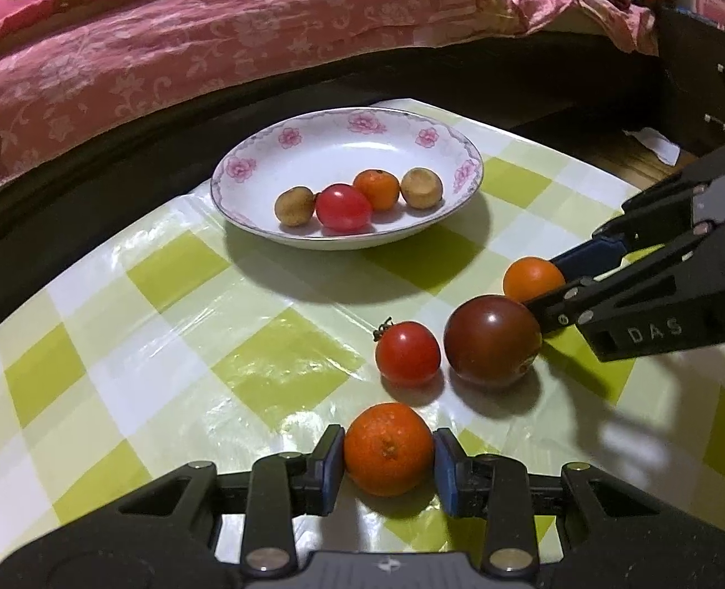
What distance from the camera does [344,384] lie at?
18.9 centimetres

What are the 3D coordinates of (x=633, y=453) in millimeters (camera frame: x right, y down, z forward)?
(124, 70, 149)

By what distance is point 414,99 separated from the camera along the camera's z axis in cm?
41.7

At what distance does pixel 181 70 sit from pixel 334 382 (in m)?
0.274

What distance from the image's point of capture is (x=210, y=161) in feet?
1.064

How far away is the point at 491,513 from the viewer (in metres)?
0.073

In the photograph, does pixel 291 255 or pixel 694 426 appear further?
pixel 291 255

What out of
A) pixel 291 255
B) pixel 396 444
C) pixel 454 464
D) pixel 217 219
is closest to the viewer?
pixel 454 464

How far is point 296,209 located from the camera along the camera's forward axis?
251 millimetres

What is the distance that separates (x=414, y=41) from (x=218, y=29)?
22.4cm

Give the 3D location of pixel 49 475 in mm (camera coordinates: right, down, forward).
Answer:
(-161, 84, 149)

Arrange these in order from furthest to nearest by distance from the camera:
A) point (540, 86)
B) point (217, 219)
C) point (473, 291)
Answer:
point (540, 86) > point (217, 219) > point (473, 291)

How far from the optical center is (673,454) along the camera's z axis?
5.66 inches

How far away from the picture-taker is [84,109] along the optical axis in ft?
0.775

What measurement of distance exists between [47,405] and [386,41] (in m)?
0.437

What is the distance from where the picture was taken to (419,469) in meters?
0.137

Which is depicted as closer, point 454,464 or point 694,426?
point 454,464

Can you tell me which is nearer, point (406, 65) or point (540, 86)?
point (406, 65)

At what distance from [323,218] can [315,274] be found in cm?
3.5

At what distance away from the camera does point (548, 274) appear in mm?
192

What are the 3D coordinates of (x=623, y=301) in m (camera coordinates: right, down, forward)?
(0.091, 0.000, 0.124)

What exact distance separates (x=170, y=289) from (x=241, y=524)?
154mm

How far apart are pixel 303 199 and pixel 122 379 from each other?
0.491ft
